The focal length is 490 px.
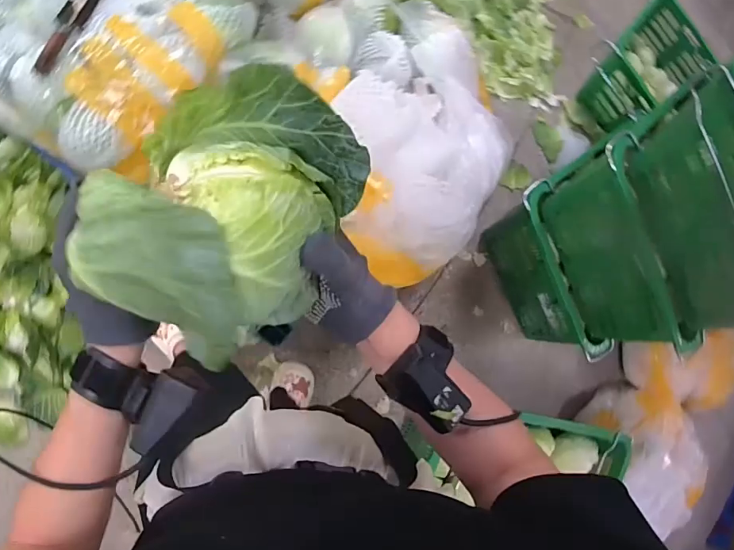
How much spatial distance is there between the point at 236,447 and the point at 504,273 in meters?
1.22

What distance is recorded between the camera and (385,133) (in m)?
0.82

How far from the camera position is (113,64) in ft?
2.26

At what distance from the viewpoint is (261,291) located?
0.29 metres

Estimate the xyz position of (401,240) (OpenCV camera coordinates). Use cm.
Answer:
(6.4, -6.0, 89.2)

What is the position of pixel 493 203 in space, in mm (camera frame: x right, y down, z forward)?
(439, -221, 1623)

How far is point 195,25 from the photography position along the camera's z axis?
76.4cm

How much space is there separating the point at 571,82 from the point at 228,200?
78.83 inches

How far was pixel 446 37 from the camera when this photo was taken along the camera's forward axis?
1.04 m

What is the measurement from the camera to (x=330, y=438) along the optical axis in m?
0.45

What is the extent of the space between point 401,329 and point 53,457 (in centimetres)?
28.1

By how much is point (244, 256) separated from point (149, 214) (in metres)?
0.06

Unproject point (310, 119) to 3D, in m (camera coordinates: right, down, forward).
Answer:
(-0.037, -0.107, 0.323)

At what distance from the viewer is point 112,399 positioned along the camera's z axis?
0.30 metres

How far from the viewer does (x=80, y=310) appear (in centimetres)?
28.1

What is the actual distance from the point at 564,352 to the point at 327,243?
1520 mm

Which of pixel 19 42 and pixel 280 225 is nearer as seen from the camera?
pixel 280 225

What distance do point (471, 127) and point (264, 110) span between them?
79.2 centimetres

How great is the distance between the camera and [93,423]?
29.3cm
